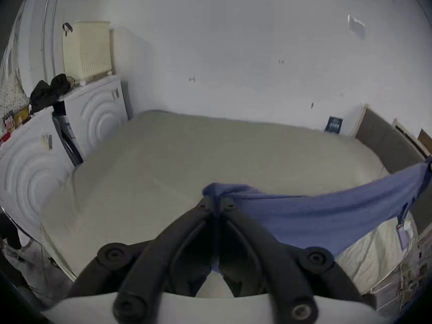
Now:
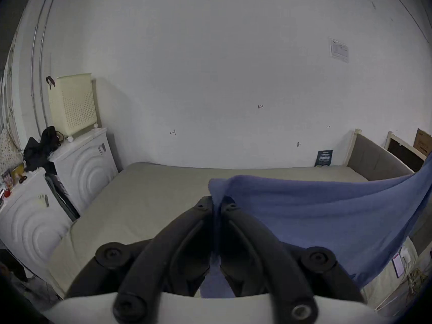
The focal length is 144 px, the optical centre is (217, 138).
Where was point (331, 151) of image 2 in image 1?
[341, 120]
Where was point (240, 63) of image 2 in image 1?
[265, 19]
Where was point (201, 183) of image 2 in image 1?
[218, 127]
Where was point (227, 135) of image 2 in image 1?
[247, 85]
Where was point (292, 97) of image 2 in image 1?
[310, 58]
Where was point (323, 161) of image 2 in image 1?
[332, 128]
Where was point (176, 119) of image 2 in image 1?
[197, 65]
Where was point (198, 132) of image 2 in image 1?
[218, 79]
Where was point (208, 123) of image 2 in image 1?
[229, 71]
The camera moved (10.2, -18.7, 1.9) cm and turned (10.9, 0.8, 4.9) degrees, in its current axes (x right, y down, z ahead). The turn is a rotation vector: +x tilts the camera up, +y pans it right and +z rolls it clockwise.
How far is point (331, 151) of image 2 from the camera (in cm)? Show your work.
In image 1: (341, 120)
Lens distortion: too large to triangulate
Estimated depth ≈ 101.3 cm
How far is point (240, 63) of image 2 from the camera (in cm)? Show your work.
In image 1: (265, 19)
Lens distortion: too large to triangulate
Estimated depth ≈ 84.0 cm
